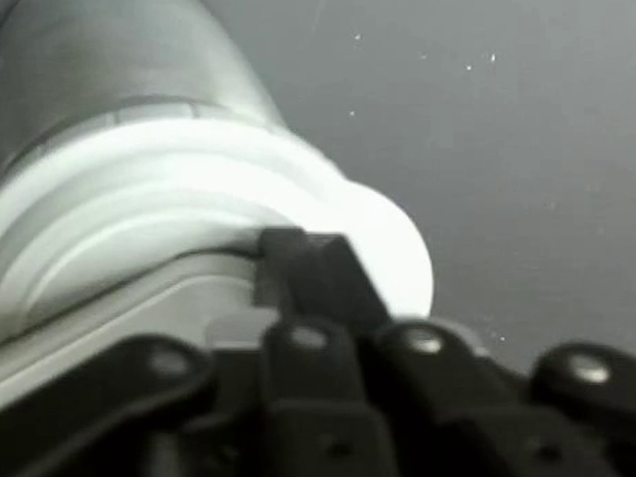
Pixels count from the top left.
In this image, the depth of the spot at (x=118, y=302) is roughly 16.3 cm.
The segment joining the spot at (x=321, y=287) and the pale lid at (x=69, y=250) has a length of 4.5 cm.
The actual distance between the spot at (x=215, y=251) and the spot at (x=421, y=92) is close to 27.4 cm.
